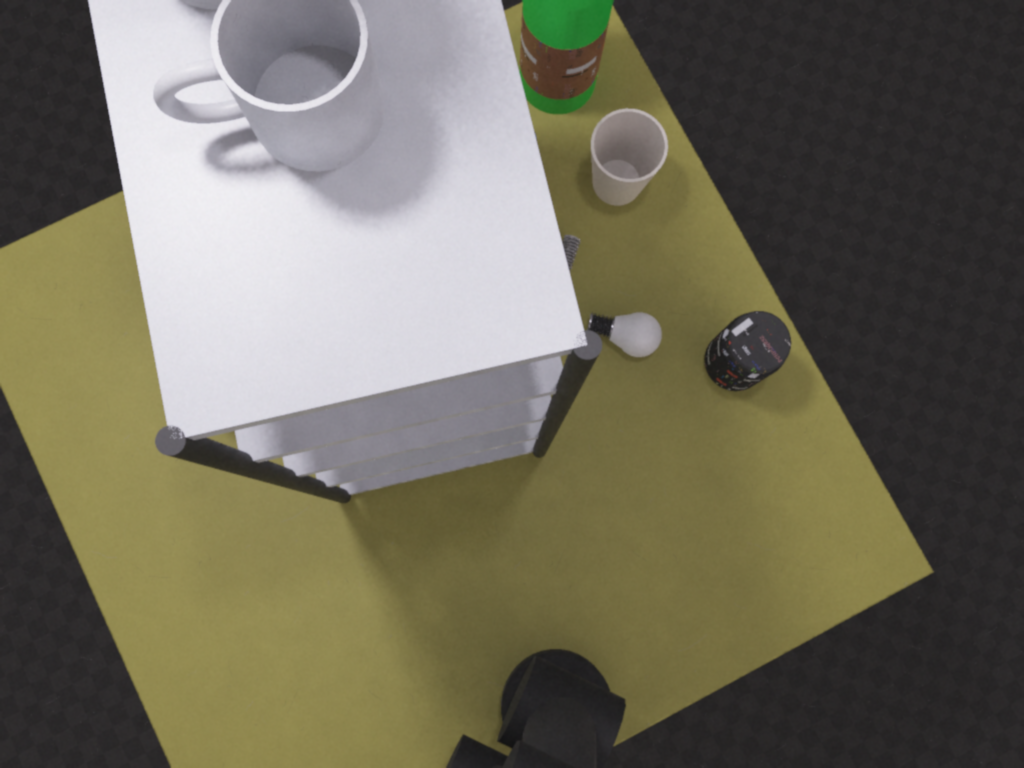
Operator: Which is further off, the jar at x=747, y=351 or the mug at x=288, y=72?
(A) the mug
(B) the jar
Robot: (B)
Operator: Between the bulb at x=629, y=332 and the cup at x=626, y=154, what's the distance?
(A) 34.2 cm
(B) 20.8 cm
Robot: (B)
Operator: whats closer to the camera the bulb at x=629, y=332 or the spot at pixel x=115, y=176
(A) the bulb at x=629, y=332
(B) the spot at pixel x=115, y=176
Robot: (A)
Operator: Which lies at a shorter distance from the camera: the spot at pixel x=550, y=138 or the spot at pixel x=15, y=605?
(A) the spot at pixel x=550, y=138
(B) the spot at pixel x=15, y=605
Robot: (A)
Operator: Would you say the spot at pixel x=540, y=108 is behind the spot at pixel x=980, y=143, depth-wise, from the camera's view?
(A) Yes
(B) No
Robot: (B)
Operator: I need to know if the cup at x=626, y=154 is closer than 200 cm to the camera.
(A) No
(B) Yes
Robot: (B)
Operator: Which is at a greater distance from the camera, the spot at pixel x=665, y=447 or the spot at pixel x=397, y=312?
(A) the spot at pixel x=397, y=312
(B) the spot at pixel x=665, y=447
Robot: (B)
